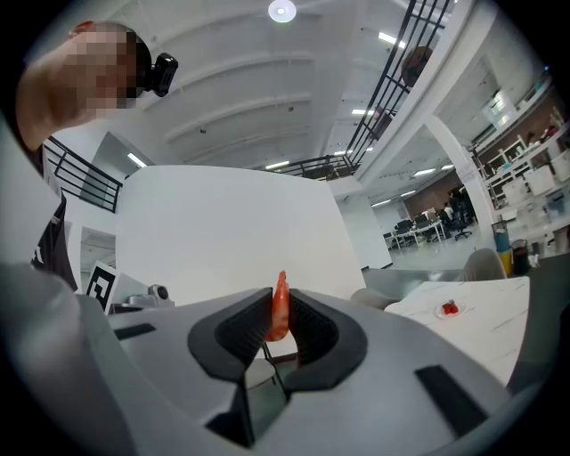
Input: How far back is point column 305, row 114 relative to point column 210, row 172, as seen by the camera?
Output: 2.86 meters
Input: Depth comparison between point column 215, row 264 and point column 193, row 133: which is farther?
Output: point column 193, row 133
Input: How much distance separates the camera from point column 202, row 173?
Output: 1.65 meters
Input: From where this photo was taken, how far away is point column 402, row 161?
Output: 2.79 meters
